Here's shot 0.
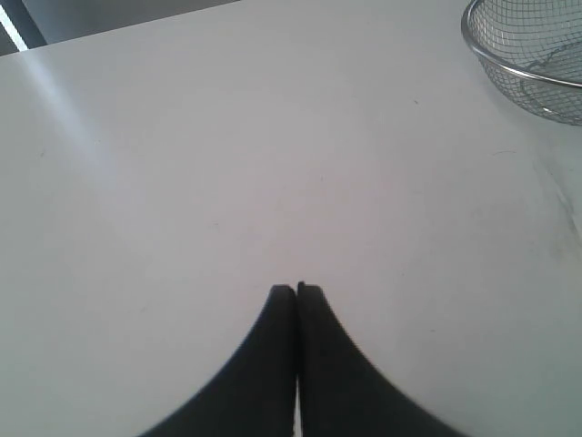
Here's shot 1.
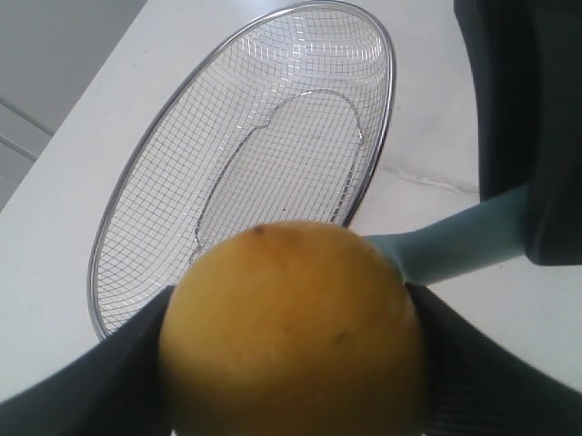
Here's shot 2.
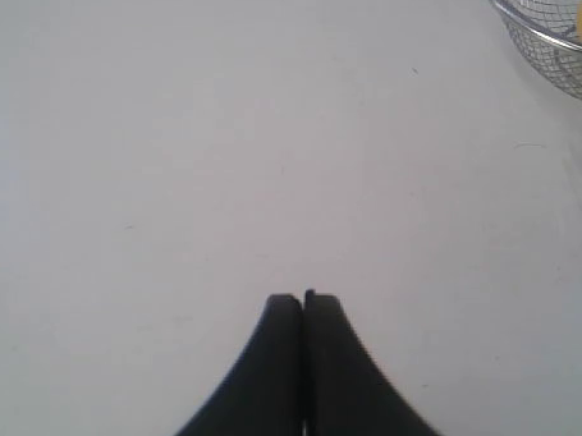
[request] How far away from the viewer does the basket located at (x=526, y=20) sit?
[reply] That's 31.3 cm.
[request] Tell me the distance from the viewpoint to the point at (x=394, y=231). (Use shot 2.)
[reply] The point at (x=394, y=231) sits about 29.9 cm away.
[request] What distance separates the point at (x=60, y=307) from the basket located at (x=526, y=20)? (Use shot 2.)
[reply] Roughly 26.4 cm in a straight line.
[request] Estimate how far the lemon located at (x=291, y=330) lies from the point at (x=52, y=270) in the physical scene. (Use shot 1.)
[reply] Approximately 45.7 cm.
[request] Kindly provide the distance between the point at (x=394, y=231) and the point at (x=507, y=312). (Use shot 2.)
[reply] About 6.3 cm.
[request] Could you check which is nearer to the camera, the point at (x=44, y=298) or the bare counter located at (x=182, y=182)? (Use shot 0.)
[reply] The point at (x=44, y=298) sits closer.
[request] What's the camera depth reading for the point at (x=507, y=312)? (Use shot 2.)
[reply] The camera is 26.2 cm from the point at (x=507, y=312).
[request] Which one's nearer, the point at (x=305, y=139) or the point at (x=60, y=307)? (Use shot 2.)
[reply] I'd say the point at (x=60, y=307).
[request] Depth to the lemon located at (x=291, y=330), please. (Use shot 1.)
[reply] Looks like 8.1 cm.
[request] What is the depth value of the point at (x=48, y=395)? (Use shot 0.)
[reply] 24.9 cm from the camera.
